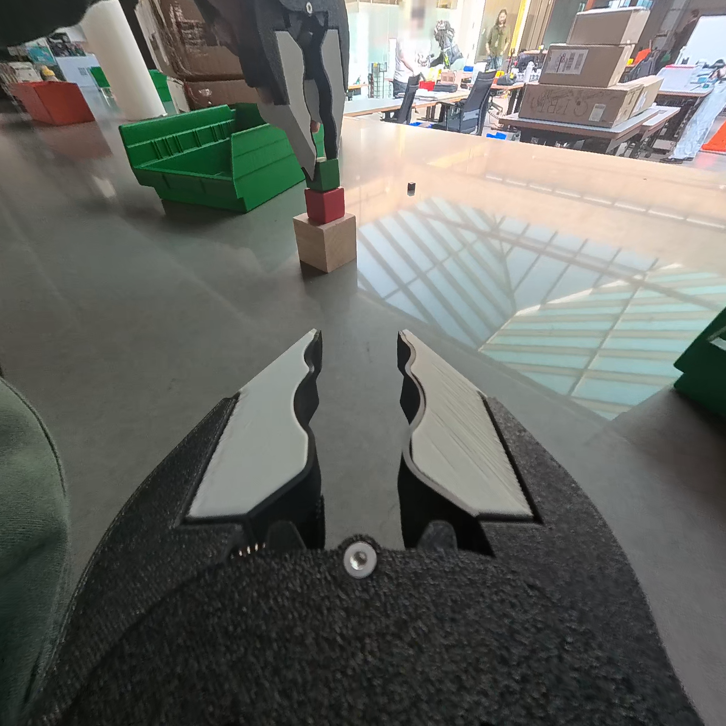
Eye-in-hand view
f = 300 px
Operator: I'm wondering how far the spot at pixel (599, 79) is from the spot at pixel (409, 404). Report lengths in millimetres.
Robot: about 2773 millimetres
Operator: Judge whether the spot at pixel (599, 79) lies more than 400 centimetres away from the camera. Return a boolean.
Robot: false
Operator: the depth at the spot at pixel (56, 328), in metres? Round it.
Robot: about 0.29 metres
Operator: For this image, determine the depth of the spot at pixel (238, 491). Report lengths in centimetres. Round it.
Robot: about 7 centimetres
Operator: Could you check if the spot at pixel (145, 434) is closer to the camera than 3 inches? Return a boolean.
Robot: false
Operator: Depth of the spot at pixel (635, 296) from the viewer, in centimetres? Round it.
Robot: about 31 centimetres
